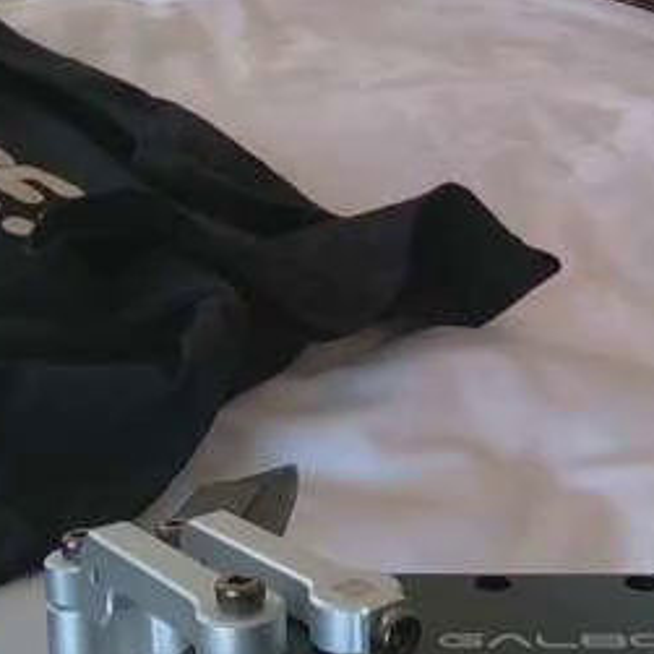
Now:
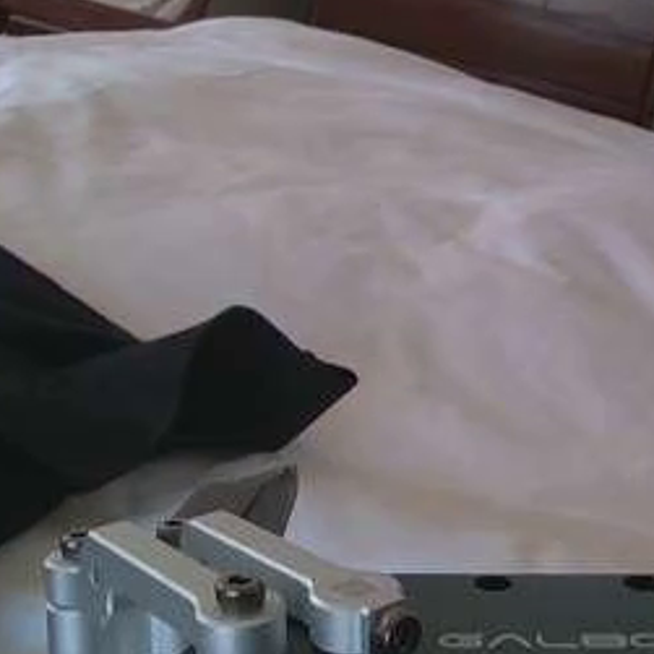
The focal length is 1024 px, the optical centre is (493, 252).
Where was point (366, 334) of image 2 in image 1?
[532, 223]
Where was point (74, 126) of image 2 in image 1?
[229, 21]
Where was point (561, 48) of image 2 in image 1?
out of view
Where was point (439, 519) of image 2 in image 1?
[629, 385]
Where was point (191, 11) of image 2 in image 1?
out of view
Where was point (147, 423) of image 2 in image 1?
[365, 278]
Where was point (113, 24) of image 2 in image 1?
out of view
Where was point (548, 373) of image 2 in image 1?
out of view
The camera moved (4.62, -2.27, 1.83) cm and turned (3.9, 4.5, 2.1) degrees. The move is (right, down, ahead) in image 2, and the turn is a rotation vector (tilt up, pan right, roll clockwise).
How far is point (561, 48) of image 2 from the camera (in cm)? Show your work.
Match in image 1: out of view, so can't triangulate
Depth ≈ 308.0 cm
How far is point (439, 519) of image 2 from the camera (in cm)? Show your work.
Match in image 1: (629, 385)
Lens distortion: small
Without the rotation = (629, 385) rotated by (-3.9, -4.5, -2.1) degrees = (555, 452)
Disparity in x = 555 - 439 = 116 px
Pixels from centre = 555 - 493 = 62 px
Depth = (focal length * move right - pixels from centre * move ahead) / disparity = (1024 * 4.62 - 62 * 1.83) / 116 = (4730.88 - 113.46) / 116 = 4617.42 / 116 = 39.8 cm
